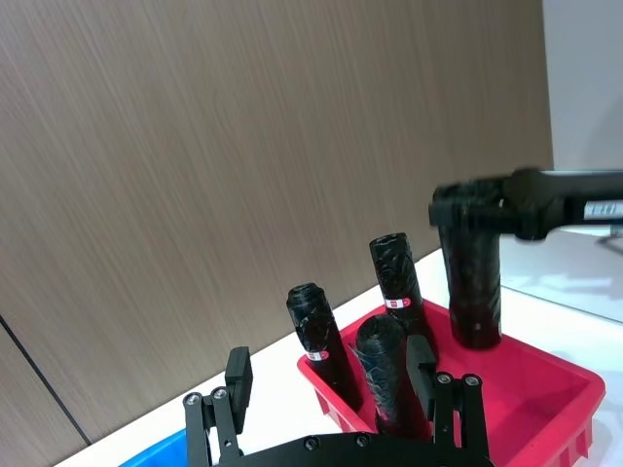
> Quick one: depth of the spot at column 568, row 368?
around 32.8 cm
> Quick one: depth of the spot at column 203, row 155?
around 51.6 cm
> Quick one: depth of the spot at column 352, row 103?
around 59.3 cm
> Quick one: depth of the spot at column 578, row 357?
around 42.3 cm
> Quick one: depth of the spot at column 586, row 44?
around 67.3 cm
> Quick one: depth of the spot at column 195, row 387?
around 55.9 cm
